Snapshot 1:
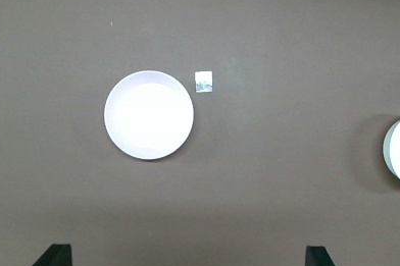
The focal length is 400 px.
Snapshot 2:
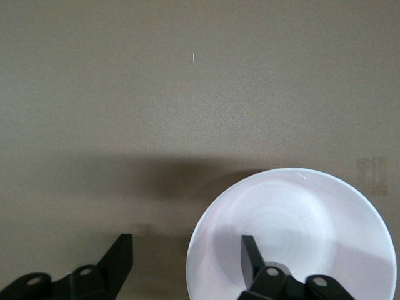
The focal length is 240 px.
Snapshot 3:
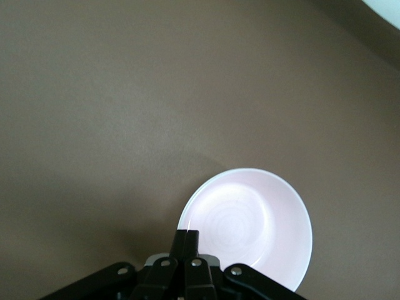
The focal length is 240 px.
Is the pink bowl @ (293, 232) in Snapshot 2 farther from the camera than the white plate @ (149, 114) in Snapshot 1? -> no
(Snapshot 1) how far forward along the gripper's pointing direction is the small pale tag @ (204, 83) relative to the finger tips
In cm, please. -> 42.2
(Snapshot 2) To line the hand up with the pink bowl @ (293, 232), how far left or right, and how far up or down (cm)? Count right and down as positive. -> [7.8, -0.3]
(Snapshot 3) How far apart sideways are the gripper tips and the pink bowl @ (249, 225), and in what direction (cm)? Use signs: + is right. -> 5.6
